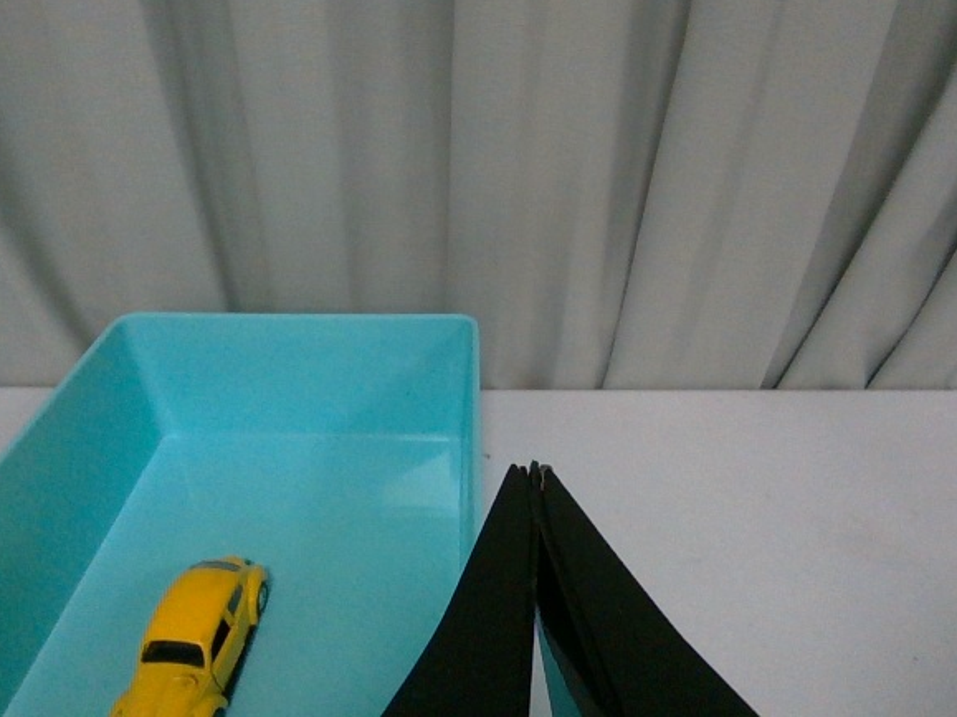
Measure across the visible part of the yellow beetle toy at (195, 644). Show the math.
Actual size ~ 4.8 cm
Opposite edges: (150, 625), (241, 664)
Size in pixels = sqrt((241 - 150)**2 + (664 - 625)**2) = 99 px
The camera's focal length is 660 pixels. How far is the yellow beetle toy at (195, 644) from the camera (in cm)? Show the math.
Distance = focal length * actual size / size in pixels = 660 * 4.8 / 99 = 32.0 cm
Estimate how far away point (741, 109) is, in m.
0.389
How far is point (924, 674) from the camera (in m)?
0.344
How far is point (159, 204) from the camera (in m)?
0.424
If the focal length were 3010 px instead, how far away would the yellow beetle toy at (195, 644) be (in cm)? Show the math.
Distance = focal length * actual size / size in pixels = 3010 * 4.8 / 99 = 145.9 cm
